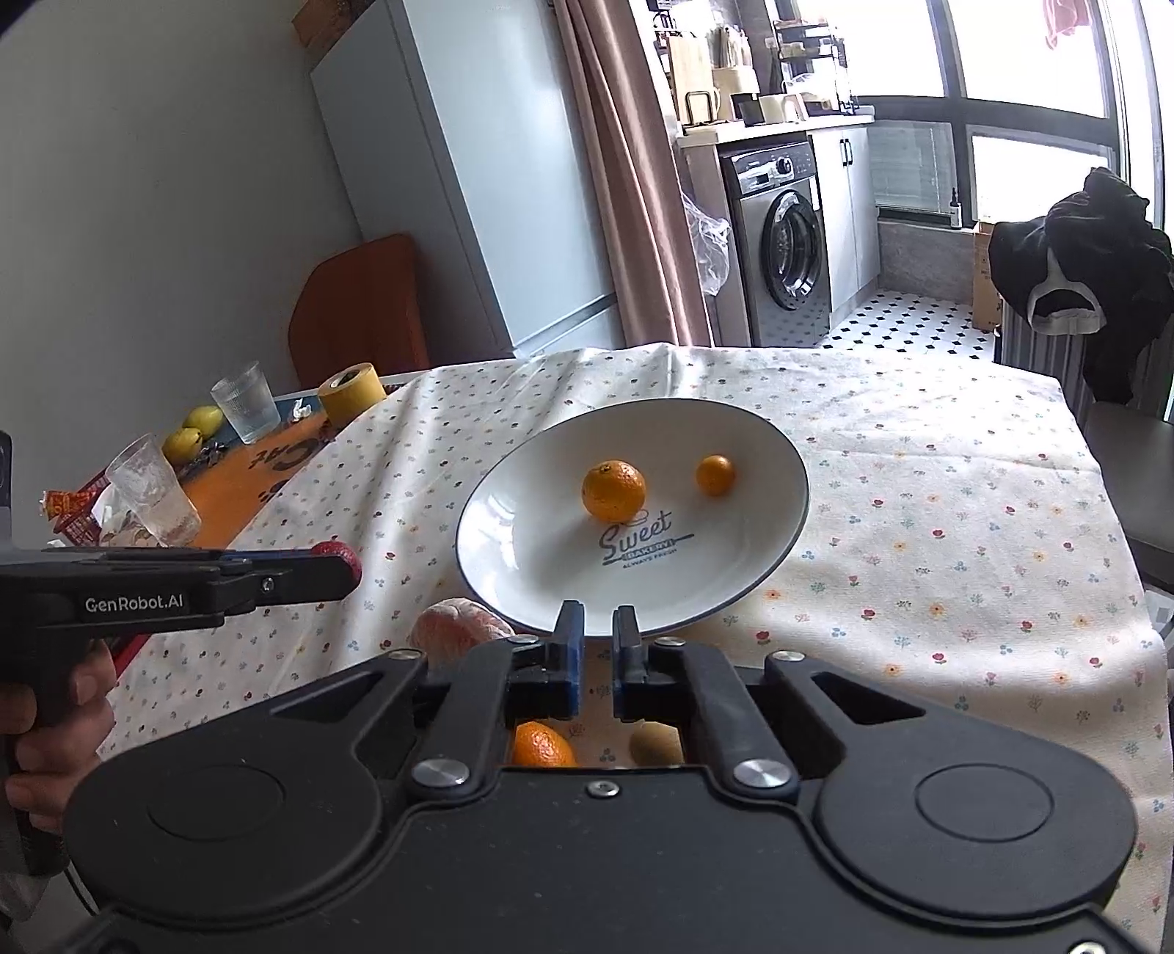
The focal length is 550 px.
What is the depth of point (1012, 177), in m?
1.70
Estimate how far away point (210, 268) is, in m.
1.03
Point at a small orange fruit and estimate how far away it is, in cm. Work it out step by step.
Position in the image: (613, 485)
Edge pixels: (581, 491), (645, 491)
Span in the image = 645 - 581 = 64 px
Real span ≈ 4.0 cm
Depth = focal length · real span / span in the image = 550 · 4.0 / 64 = 34.4 cm
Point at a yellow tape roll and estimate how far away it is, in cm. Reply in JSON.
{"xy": [352, 392], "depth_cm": 60.2}
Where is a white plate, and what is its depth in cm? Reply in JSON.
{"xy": [532, 551], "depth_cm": 34.2}
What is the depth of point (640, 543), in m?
0.33
